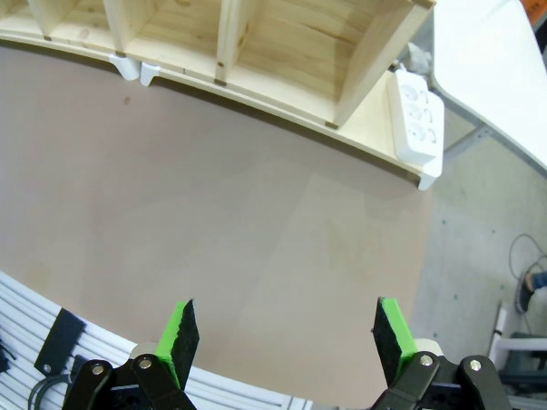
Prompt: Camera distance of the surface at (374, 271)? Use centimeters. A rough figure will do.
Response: 52 cm

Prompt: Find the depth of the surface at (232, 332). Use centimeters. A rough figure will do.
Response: 45 cm

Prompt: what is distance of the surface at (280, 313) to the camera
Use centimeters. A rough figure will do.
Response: 48 cm

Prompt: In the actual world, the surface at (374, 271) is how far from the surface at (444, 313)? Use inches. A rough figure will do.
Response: 51 in

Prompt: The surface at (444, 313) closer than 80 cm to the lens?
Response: nope

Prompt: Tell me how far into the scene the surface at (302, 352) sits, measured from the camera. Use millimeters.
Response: 463 mm

